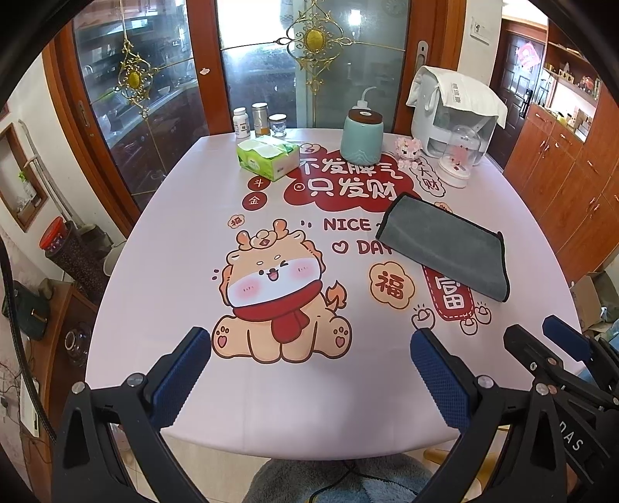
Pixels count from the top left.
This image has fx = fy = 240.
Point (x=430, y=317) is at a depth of 34.6 centimeters.
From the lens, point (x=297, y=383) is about 29.6 centimeters away.
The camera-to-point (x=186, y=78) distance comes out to 63.7 centimeters.
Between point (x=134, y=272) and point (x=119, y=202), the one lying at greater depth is point (x=119, y=202).
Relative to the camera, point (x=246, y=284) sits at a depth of 38.5 centimeters.
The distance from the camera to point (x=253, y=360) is 31.3 centimeters.
